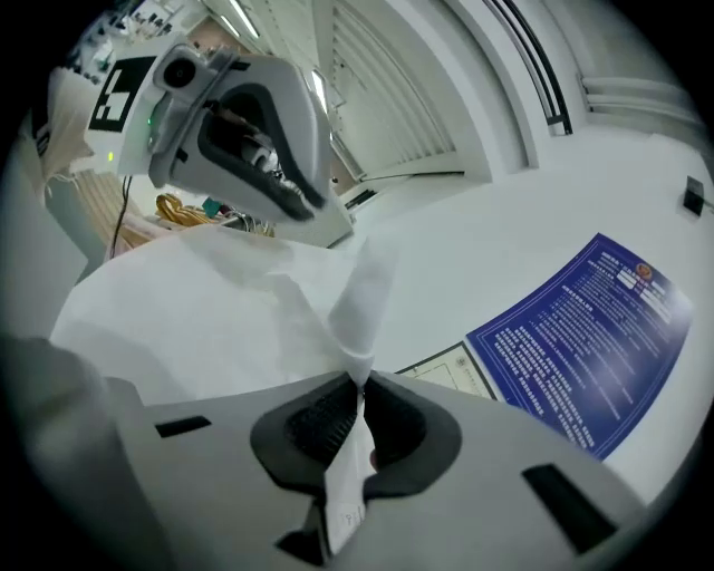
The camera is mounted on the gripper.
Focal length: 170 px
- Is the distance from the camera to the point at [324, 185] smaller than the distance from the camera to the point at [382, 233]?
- Yes.
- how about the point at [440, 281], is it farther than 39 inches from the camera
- No.
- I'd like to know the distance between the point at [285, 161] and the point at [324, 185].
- About 0.9 inches.
